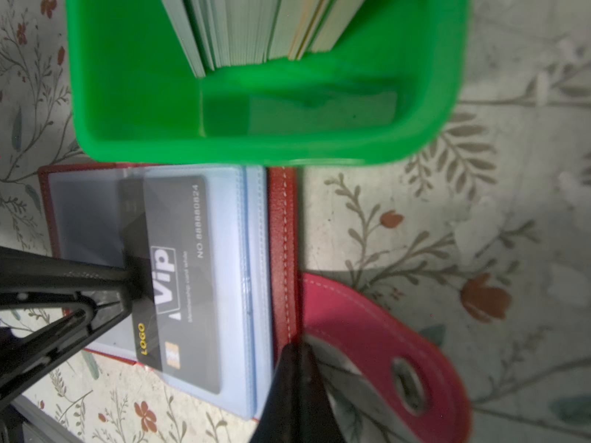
Q: lateral offset of the open card holder @ (x=283, y=230) from the end effector's fingertips. [cm] Format: JSON Positive means right.
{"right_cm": -0.5}
Q: lateral offset of the green tray @ (x=129, y=96) from the end effector's fingertips. [cm] Format: JSON Positive means right.
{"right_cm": -5.2}
Q: lateral offset of the black Vip card @ (x=176, y=276) from the end effector's fingertips. [cm] Format: JSON Use signs: + is right.
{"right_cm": -5.1}
